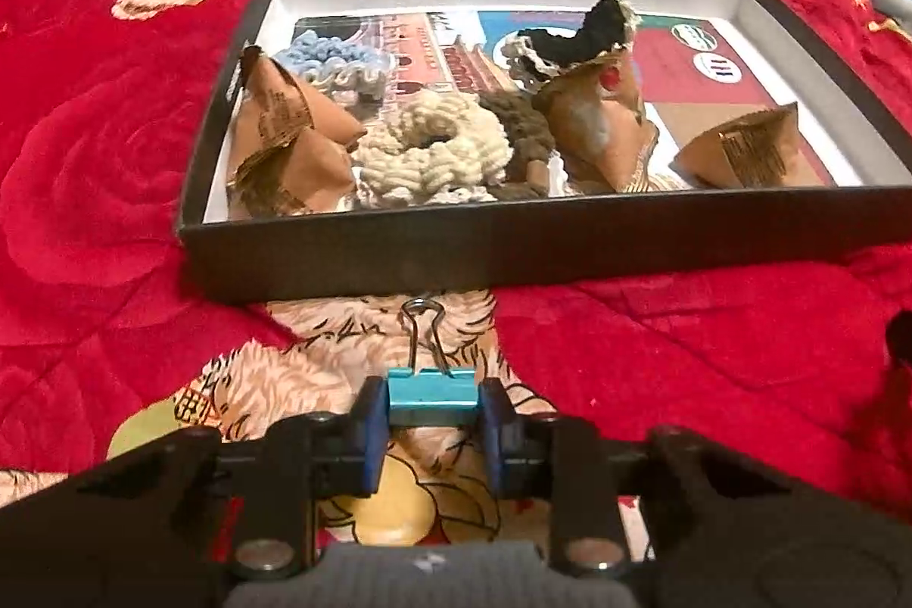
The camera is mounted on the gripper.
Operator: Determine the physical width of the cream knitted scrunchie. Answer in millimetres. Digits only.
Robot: 49
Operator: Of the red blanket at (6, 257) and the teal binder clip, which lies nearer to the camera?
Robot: teal binder clip
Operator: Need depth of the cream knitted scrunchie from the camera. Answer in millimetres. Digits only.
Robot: 184
